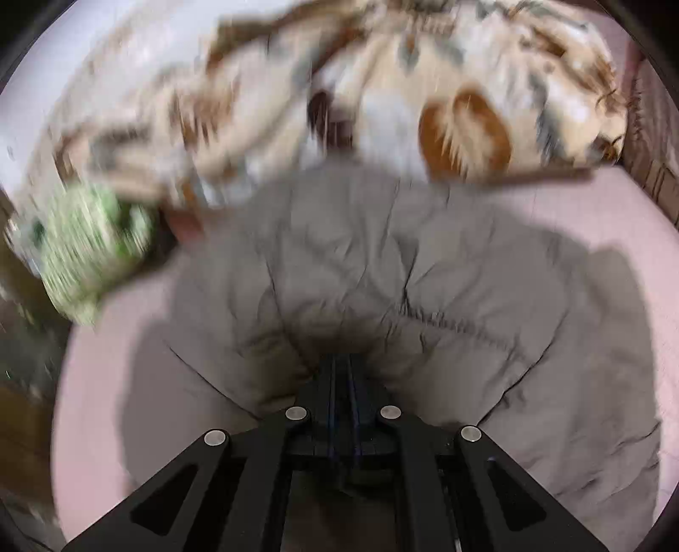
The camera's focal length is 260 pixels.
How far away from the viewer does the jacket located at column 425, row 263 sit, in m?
0.130m or so.
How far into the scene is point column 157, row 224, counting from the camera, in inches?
Point column 157, row 224 sits about 14.0in away.
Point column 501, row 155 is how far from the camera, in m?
Depth: 0.218m.
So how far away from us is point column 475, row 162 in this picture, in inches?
Depth: 9.3in.
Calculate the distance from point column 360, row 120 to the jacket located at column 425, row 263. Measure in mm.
Roughly 210mm in a straight line.
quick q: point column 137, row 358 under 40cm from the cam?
Yep
